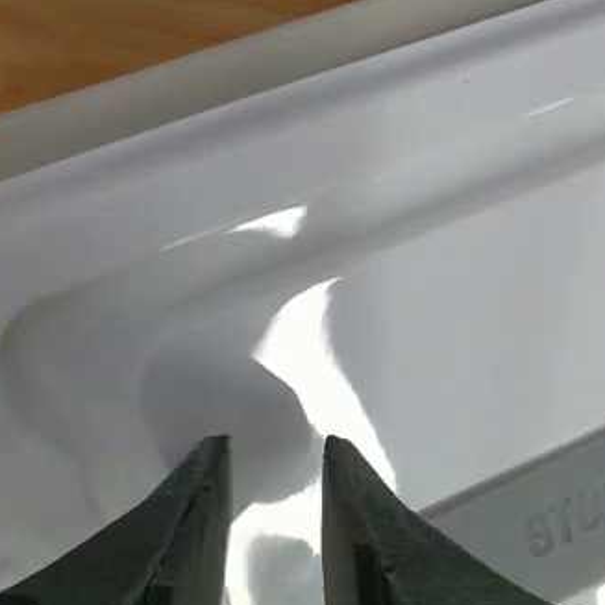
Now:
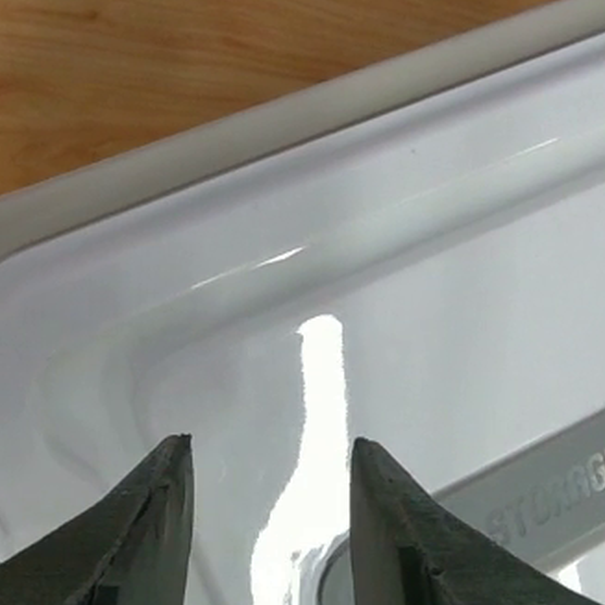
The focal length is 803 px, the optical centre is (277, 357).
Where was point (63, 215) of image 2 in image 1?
[31, 149]
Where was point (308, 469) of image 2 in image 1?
hidden
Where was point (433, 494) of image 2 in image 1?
[467, 496]
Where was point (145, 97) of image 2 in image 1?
[145, 35]
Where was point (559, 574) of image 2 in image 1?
out of view
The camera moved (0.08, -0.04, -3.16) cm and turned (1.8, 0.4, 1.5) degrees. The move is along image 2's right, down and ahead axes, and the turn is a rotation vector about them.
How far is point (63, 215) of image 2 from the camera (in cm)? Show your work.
Match in image 1: (31, 149)
Lens distortion: small
With the camera's turn undone = (31, 149) rotated by (-1.8, -0.4, -1.5) degrees = (22, 182)
Disparity in x = 22 − 63 = -41 px
Pixels from centre = 22 − 277 = -255 px
Depth = (focal length × move right − pixels from centre × move ahead) / disparity = (803 × 0.08 − (-255) × (-3.16)) / (-41) = (64.24 − 805.8) / (-41) = -741.56 / (-41) = 18.1 cm
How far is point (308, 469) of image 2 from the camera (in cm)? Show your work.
Match in image 1: hidden, so can't triangulate
Estimated depth ≈ 19.2 cm
